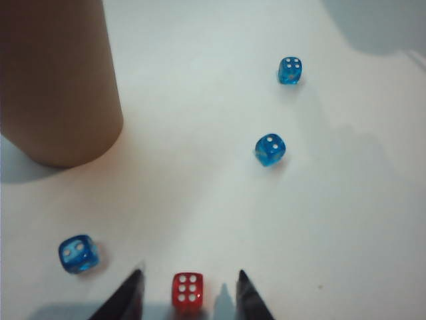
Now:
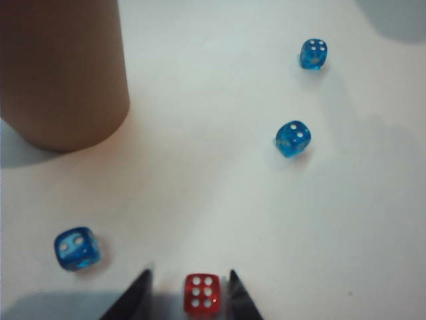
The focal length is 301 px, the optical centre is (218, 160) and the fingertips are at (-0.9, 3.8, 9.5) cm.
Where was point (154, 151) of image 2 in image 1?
[146, 165]
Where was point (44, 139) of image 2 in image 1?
[45, 156]
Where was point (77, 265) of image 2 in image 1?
[79, 268]
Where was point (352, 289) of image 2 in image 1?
[322, 283]
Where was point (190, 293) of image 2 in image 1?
[177, 289]
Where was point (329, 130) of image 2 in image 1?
[303, 140]
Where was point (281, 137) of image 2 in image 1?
[259, 148]
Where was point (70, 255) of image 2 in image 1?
[72, 260]
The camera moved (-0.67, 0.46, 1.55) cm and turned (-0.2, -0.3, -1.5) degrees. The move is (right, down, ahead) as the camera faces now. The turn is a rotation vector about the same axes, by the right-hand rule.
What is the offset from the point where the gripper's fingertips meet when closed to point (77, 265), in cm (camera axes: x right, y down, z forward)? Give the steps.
Match in image 1: (79, 268)
Lens distortion: small
Corrected for the turn = (79, 268) rotated by (0.2, 0.3, 1.5) degrees = (78, 263)
Disparity in y = 263 − 265 = -2 px, too small to triangulate
Depth ≈ 10.4 cm
Right of the camera = (x − centre x) × depth ÷ focal length = (77 − 218) × 10.4 ÷ 301 = -4.9 cm
Down from the camera = (y − centre y) × depth ÷ focal length = (265 − 160) × 10.4 ÷ 301 = 3.6 cm
From the fingertips = (right, down, depth) − fingertips = (-4.9, 3.6, 10.4) − (-0.9, 3.8, 9.5) = (-4.0, -0.2, 0.9) cm
Between the fingers? maybe
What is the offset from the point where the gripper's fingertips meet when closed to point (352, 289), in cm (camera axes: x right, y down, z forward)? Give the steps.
Match in image 1: (322, 283)
Lens distortion: small
Corrected for the turn = (322, 283) rotated by (0.2, 0.3, 1.5) degrees = (320, 285)
Disparity in x = 320 − 352 = -32 px
Pixels from centre = 320 − 218 = 102 px
Depth = (focal length × move right − pixels from centre × move ahead) ÷ disparity = (301 × (-0.67) − 102 × 1.55) ÷ (-32) = (-201.67 − 158.1) ÷ (-32) = -359.77 ÷ (-32) = 11.2 cm
Right of the camera = (x − centre x) × depth ÷ focal length = (352 − 218) × 11.2 ÷ 301 = 5.0 cm
Down from the camera = (y − centre y) × depth ÷ focal length = (289 − 160) × 11.2 ÷ 301 = 4.8 cm
From the fingertips = (right, down, depth) − fingertips = (5.0, 4.8, 11.2) − (-0.9, 3.8, 9.5) = (5.9, 1.0, 1.7) cm
Between the fingers? no
